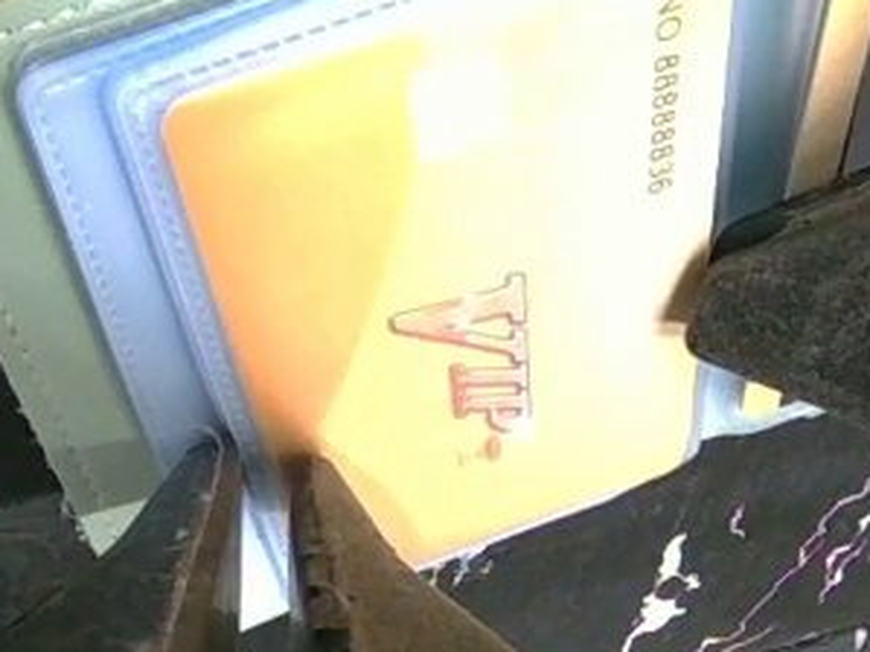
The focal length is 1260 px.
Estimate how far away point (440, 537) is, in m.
0.165
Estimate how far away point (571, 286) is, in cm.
14.4
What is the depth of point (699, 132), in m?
0.136
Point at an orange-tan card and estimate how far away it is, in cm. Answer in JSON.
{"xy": [443, 184], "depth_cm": 13.1}
